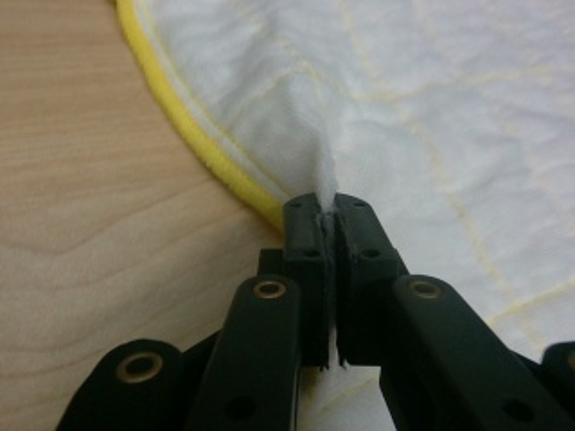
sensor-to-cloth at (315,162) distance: 10.7 cm
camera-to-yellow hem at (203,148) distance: 11.8 cm
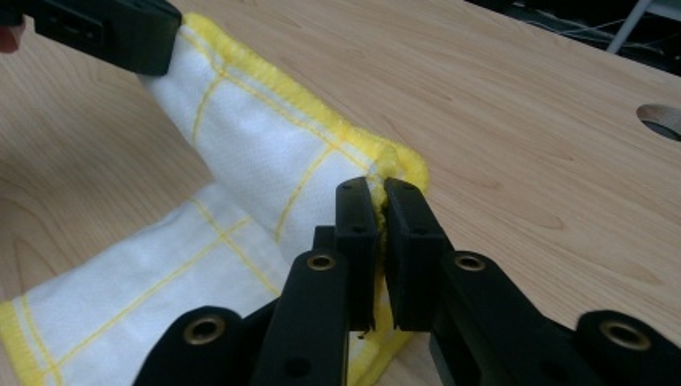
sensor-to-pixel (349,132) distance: 10.4 cm
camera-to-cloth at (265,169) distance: 11.1 cm
